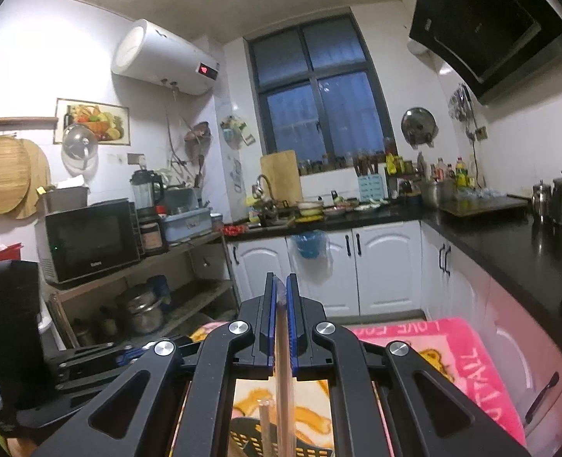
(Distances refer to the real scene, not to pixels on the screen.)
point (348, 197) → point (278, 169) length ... 0.63 m
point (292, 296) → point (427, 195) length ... 1.43 m
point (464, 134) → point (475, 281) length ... 1.33 m
